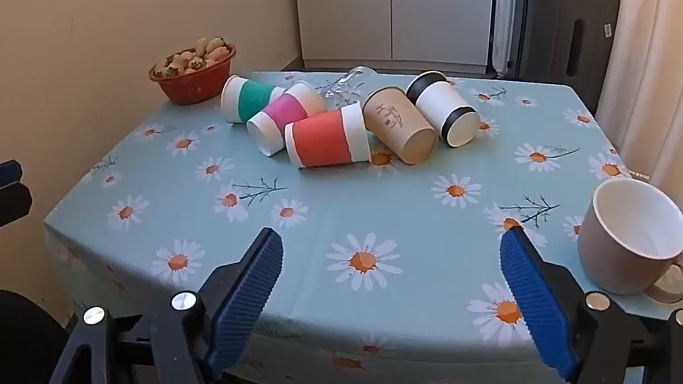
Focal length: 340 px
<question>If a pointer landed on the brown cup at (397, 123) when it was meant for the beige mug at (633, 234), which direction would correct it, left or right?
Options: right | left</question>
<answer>right</answer>
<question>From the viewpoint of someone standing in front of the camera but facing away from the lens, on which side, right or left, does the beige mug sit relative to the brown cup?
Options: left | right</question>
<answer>right</answer>
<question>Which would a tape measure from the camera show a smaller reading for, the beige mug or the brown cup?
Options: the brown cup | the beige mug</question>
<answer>the beige mug</answer>
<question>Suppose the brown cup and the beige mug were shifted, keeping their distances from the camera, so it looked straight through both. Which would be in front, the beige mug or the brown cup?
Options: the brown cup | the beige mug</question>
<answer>the beige mug</answer>
